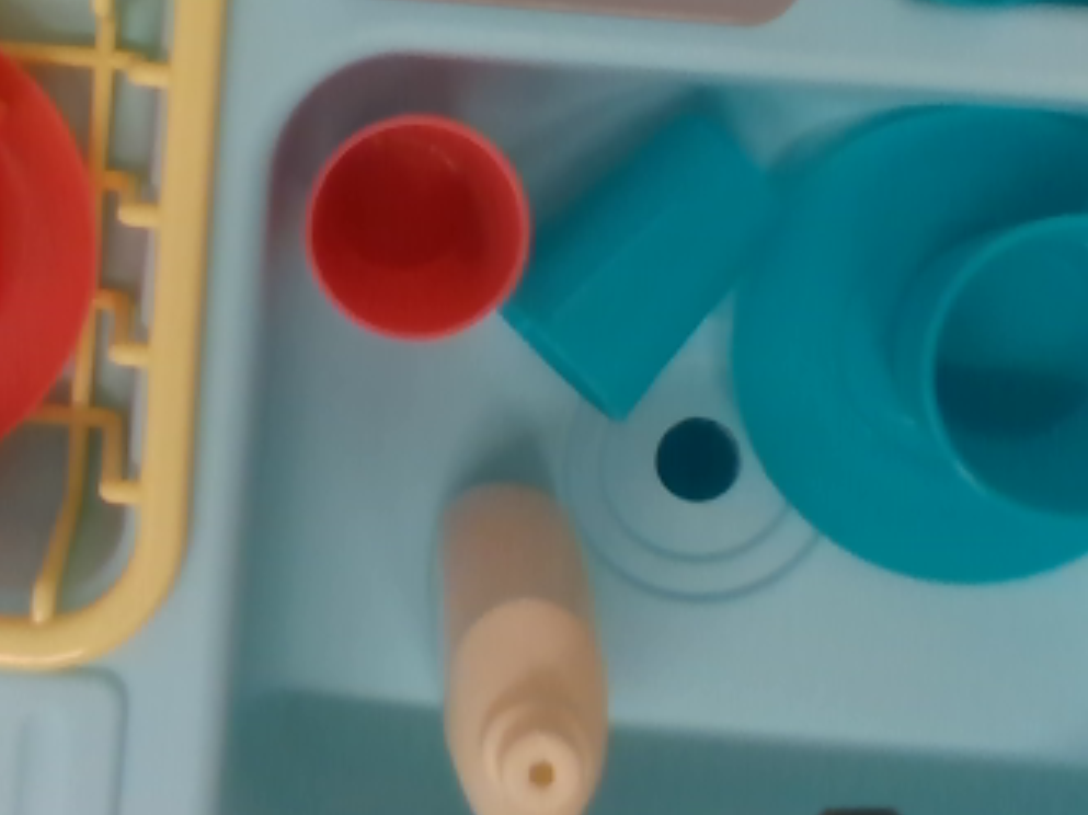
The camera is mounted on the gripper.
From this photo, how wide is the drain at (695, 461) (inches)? 0.7
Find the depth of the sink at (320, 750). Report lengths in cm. 42.5
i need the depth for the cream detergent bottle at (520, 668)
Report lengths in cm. 34.3
